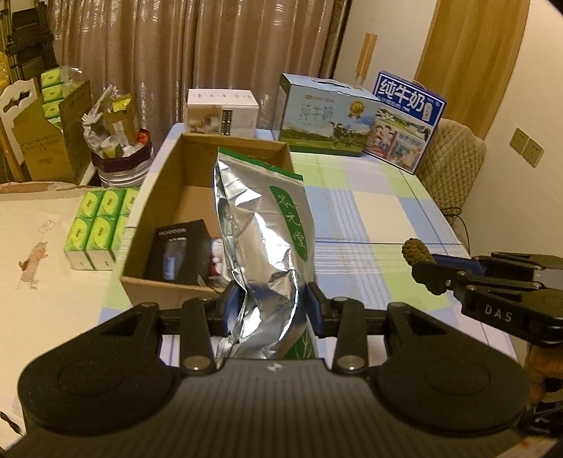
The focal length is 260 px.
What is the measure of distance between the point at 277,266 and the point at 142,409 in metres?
0.107

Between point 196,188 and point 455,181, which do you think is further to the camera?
point 455,181

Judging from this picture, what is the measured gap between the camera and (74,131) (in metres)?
0.849

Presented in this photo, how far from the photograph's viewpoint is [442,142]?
0.817 m

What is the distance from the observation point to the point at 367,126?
70.9 cm

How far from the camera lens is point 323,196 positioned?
614mm

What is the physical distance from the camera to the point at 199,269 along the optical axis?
324 mm

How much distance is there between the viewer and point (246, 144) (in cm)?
49.0

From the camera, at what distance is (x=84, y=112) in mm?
926

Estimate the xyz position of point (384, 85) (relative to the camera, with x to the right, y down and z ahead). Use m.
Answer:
(0.330, -0.416, 0.663)

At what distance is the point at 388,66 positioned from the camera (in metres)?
0.830

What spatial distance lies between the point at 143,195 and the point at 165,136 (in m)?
1.273

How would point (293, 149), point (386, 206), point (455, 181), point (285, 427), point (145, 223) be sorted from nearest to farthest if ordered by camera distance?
point (285, 427) < point (145, 223) < point (386, 206) < point (293, 149) < point (455, 181)

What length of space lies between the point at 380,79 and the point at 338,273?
593mm

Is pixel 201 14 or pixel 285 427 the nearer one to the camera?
pixel 285 427

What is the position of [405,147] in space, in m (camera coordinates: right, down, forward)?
(0.422, -0.244, 0.747)

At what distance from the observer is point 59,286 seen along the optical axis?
56.6 cm

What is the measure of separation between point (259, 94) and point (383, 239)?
131.2 cm

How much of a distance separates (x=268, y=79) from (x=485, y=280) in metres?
1.601

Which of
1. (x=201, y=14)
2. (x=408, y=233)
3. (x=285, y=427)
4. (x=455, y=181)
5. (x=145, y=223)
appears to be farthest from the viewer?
(x=201, y=14)

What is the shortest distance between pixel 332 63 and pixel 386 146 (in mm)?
911

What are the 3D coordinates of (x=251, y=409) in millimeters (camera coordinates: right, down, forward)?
(-5, 39, 45)

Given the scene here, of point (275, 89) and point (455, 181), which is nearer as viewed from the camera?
point (455, 181)
